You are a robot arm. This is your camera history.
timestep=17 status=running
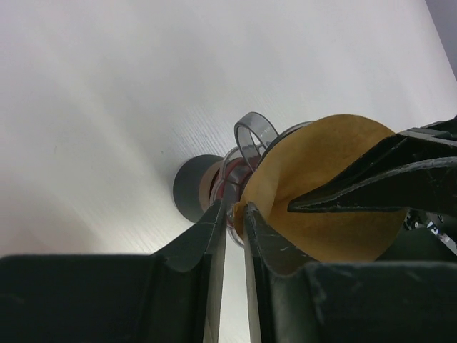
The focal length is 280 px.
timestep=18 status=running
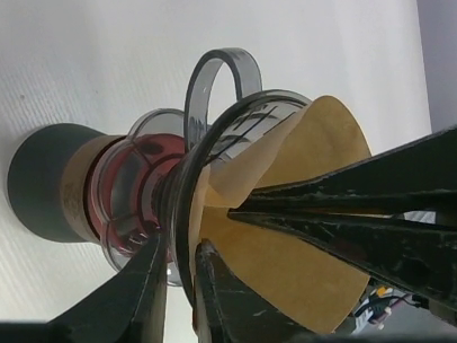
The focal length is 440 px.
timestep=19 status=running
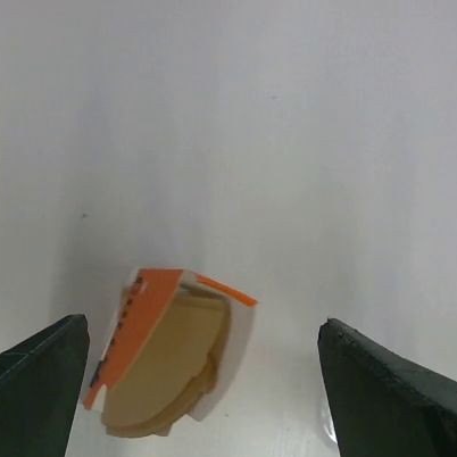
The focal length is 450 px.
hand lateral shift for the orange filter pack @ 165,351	Left: 2.7 centimeters.
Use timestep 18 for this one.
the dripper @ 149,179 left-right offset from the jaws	Left: 1.6 centimeters.
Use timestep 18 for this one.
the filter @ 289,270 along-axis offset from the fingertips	0.8 centimeters.
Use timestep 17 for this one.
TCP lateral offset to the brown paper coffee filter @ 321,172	Right: 5.7 centimeters.
